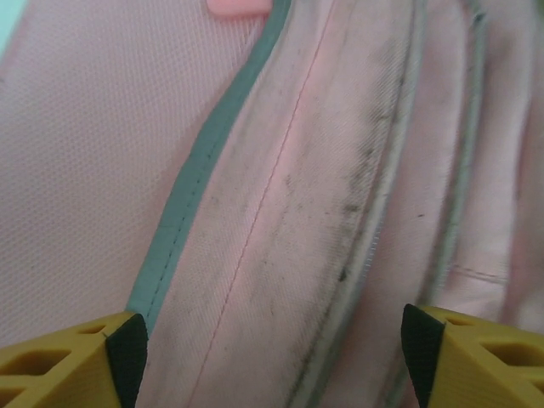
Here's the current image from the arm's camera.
What's the range from the camera to pixel (461, 320), in cm? Digits only. Answer: 7.9
How far away does pixel (43, 368) sit from the point where this was shot, in cm? Digits only. Answer: 7.3
How far does the camera sit from pixel (109, 379), in cm? Digits only. Answer: 7.5
Depth reading at pixel (65, 353), in cm? Digits only. Answer: 7.1
Distance of pixel (433, 378) from the lens, in cm? Digits only. Answer: 7.8
depth from camera for pixel (111, 359)
In cm, please. Digits only. Answer: 7.6
